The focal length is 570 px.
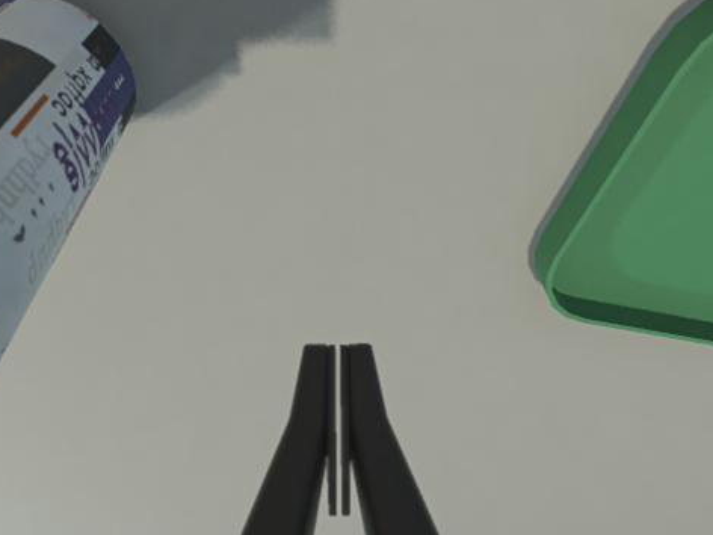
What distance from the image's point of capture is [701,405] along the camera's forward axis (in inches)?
13.59

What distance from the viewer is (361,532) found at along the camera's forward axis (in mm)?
437

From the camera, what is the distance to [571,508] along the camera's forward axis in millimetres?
425

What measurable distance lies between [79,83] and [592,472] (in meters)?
0.39

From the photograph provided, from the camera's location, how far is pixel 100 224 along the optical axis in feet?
0.78

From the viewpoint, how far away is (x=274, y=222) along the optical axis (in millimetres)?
241

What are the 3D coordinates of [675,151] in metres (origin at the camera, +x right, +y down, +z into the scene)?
(0.124, -0.045, 0.226)

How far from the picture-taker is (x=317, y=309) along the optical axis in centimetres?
27.6

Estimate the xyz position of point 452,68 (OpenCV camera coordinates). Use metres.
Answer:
(0.034, -0.070, 0.202)

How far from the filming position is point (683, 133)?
221mm

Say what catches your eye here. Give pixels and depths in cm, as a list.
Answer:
- tray (707, 182): 23.6 cm

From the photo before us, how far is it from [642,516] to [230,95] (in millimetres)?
436

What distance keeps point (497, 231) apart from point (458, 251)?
0.75 inches

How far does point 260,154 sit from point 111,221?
2.85 inches

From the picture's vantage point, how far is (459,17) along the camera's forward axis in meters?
0.19
